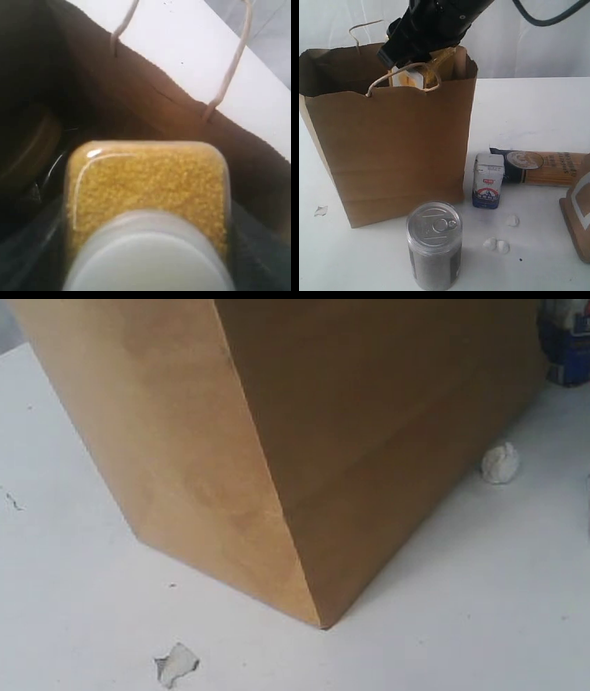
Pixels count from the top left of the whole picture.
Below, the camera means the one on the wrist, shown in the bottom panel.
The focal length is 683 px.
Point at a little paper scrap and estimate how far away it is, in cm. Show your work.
Location: (177, 664)
Endpoints: (157, 677), (192, 651)
Size in pixels = sqrt((192 - 157)^2 + (677 - 651)^2) = 44 px
True size ≈ 2.0 cm
Depth = focal length * true size / size in pixels = 683 * 2.0 / 44 = 31.0 cm
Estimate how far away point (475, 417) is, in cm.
35.4
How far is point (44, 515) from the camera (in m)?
0.448
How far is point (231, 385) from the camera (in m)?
0.227
